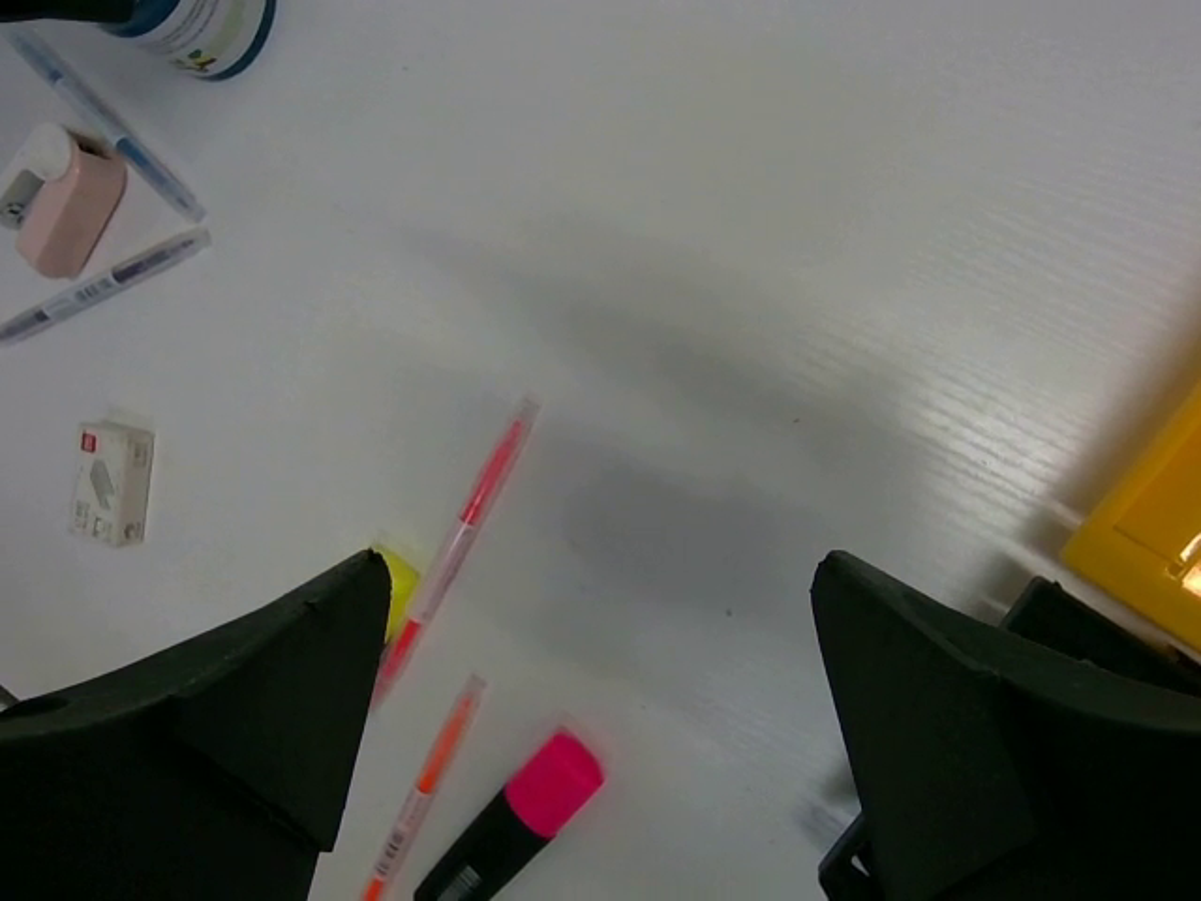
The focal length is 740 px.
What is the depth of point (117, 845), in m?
0.066
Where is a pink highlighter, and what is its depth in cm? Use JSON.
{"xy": [516, 817], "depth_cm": 28.3}
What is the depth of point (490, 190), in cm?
28.7
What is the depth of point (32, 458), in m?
0.373
